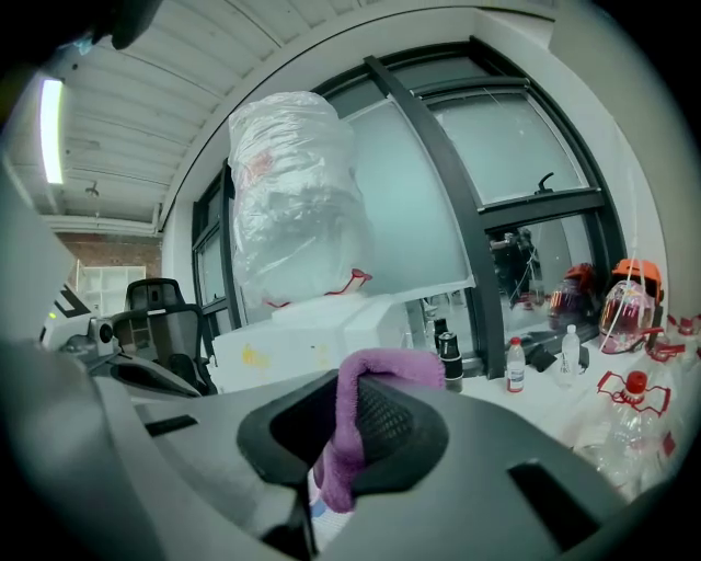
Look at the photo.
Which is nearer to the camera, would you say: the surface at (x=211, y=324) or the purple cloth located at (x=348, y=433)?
The purple cloth located at (x=348, y=433) is nearer the lens.
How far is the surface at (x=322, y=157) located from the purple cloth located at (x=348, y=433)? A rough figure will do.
Estimated: 13 in.
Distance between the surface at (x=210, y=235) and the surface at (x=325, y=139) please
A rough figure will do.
Somewhere around 77 in.
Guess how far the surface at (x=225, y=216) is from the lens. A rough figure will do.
Its depth is about 50 in.
